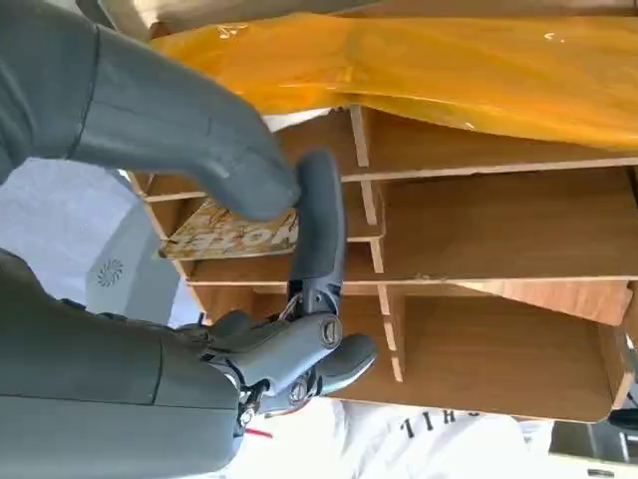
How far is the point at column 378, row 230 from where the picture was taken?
I'd say 6.7 inches.
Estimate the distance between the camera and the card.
It's about 5.7 inches away.
